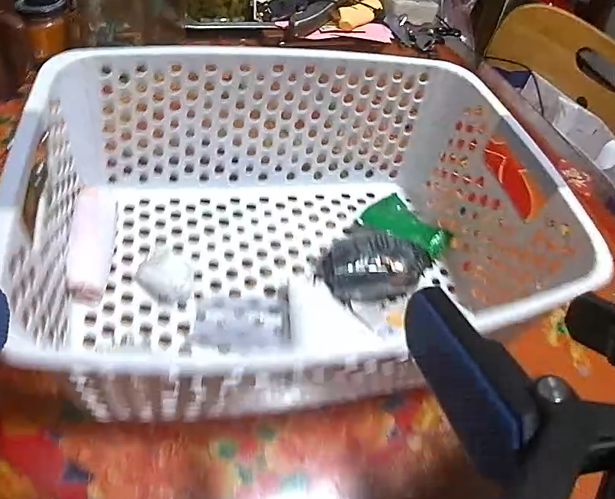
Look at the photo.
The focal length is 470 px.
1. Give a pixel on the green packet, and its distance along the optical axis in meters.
(403, 225), 0.345m
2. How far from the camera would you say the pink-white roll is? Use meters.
0.269m
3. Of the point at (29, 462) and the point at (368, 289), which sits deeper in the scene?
the point at (368, 289)
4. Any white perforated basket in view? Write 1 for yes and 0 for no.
1
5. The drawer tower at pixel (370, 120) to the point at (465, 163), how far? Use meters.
I can't see the drawer tower here.
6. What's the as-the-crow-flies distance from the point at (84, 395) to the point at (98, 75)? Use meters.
0.196m
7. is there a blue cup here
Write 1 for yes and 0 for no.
0
